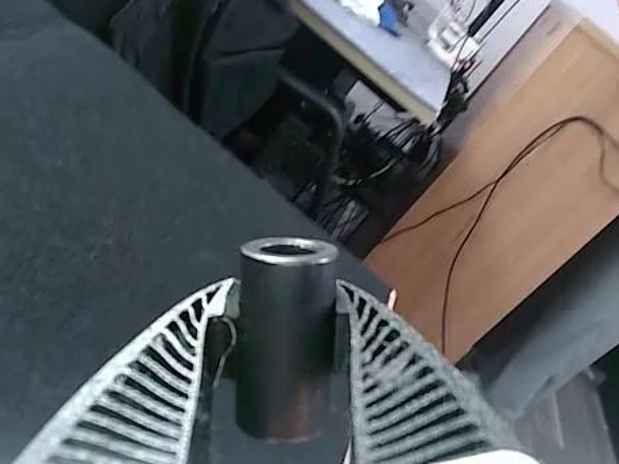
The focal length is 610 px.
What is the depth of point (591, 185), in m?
1.03
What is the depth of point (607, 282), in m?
1.13
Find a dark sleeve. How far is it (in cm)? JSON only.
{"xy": [282, 351], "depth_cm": 12.1}
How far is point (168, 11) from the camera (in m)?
0.66
